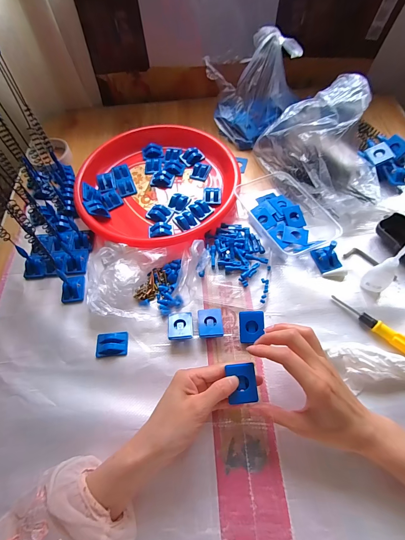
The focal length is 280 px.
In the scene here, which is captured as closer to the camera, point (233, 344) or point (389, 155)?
point (233, 344)

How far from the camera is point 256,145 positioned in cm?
57.1

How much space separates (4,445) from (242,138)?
2.142ft

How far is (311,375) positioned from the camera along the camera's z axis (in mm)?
274

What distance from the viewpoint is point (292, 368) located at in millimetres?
281

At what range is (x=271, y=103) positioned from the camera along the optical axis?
555mm

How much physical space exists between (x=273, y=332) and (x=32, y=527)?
293mm

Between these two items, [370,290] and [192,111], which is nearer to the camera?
[370,290]

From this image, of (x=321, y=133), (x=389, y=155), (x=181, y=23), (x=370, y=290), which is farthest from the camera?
(x=181, y=23)

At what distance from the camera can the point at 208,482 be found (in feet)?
0.989

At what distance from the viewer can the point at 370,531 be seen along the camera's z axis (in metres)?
0.273

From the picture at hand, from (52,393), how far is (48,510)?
0.148 meters

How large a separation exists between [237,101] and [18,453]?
702 mm

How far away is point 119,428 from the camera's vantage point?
0.330m

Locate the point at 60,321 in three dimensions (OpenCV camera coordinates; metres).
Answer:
(-0.217, 0.079, 0.411)

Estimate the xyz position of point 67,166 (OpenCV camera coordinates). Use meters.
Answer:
(-0.287, -0.217, 0.589)

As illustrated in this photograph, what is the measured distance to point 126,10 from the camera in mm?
592

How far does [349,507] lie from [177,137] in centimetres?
64.9

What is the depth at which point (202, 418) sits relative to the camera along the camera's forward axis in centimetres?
27.4

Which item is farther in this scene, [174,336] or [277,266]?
[277,266]

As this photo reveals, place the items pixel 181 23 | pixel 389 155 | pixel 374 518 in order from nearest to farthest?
pixel 374 518, pixel 389 155, pixel 181 23

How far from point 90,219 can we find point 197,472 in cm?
40.8

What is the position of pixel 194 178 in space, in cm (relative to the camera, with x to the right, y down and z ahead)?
(-1.8, -18.0, 55.7)
